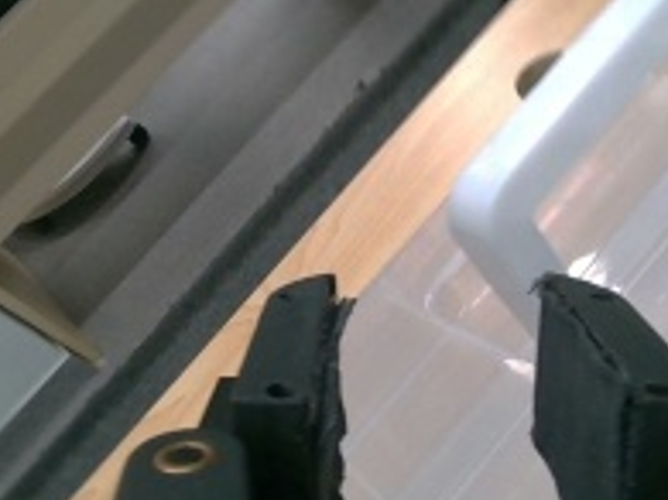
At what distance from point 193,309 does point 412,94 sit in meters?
0.642

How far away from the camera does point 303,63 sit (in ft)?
6.104

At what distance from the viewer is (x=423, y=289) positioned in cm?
46.4

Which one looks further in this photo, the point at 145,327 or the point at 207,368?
the point at 145,327

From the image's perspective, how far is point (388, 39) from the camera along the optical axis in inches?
68.47

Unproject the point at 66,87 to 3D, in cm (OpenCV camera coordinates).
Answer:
(-48.0, -29.2, 137.8)

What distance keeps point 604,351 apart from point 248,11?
2195 mm

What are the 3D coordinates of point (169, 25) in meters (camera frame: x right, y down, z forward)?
(-0.312, -0.426, 1.458)

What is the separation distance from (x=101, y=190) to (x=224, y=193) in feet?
1.489

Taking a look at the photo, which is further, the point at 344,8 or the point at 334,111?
the point at 344,8

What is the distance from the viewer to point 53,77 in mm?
1357

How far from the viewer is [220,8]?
151.5 centimetres

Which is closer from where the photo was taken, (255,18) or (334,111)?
(334,111)

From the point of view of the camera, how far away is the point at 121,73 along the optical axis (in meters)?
1.431

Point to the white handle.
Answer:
(597,90)

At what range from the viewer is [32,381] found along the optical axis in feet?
4.891

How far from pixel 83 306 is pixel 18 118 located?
1.698 feet

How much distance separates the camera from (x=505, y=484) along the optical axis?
1.199ft
